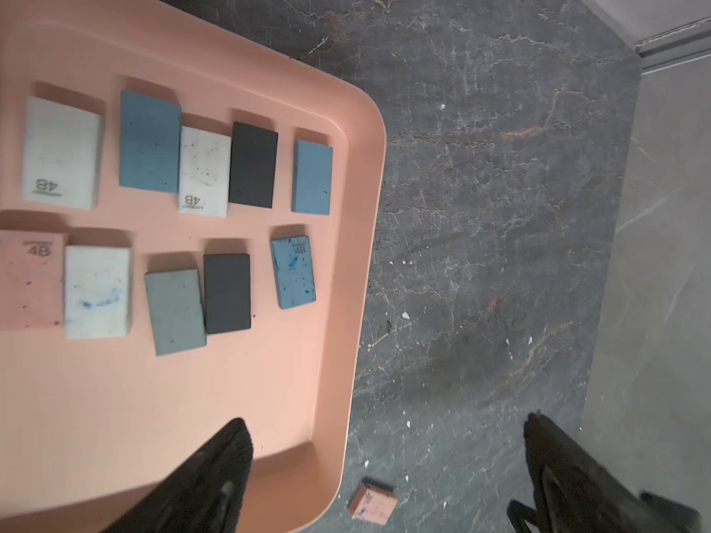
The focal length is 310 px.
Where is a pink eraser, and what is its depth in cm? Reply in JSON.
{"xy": [24, 279], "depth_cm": 14.0}
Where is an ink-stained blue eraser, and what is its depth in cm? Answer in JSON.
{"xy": [293, 273], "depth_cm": 20.4}
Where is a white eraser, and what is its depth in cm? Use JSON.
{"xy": [60, 152], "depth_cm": 14.1}
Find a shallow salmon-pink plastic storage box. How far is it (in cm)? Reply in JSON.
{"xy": [163, 406], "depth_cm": 18.5}
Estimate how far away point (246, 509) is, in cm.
20.3
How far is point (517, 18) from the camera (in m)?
0.300
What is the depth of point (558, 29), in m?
0.335
